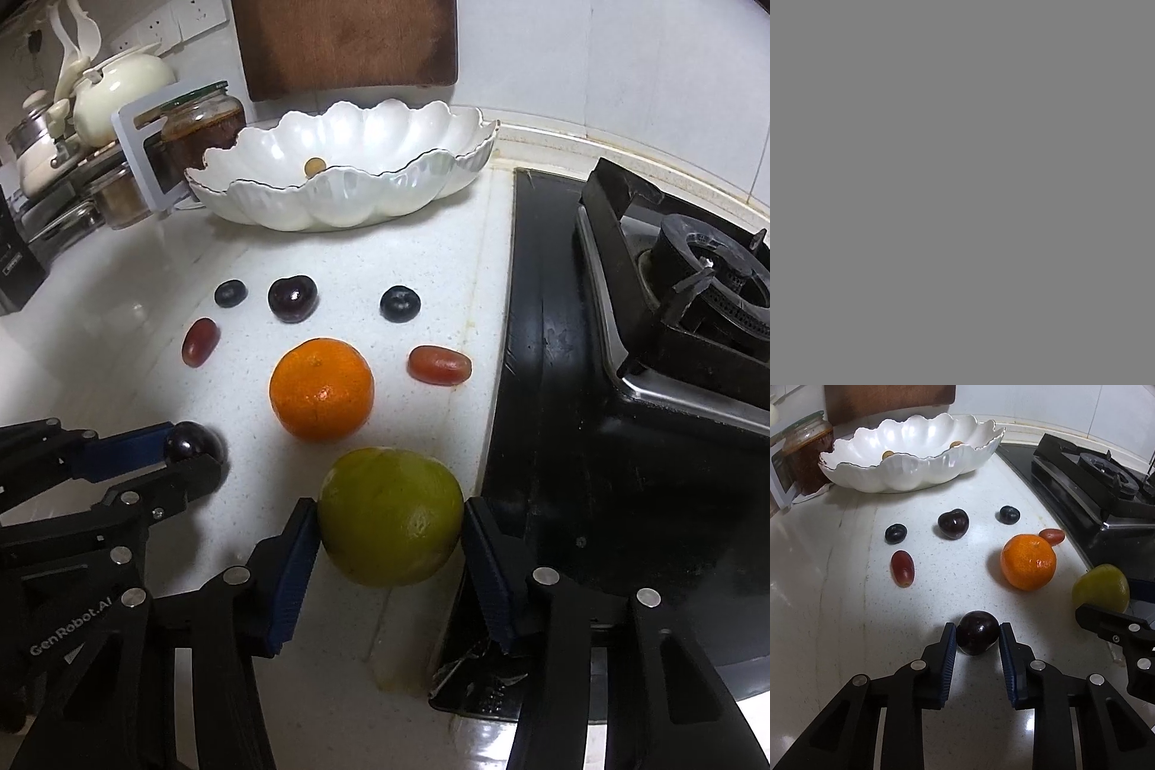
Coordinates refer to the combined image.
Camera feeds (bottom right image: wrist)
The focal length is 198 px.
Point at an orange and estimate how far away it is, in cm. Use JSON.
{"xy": [1028, 561], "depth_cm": 13.5}
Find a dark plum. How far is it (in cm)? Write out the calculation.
Location: (978, 631)
Edge pixels: (959, 648), (992, 615)
Size in pixels = sqrt((992 - 959)^2 + (648 - 615)^2) = 47 px
Physical size ≈ 2.9 cm
Distance from the camera = focal length * physical size / size in pixels = 198 * 2.9 / 47 = 12.2 cm
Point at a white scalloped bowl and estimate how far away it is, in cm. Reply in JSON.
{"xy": [915, 468], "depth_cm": 16.8}
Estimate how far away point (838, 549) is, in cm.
17.1
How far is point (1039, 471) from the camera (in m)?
0.283
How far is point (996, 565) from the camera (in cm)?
17.1
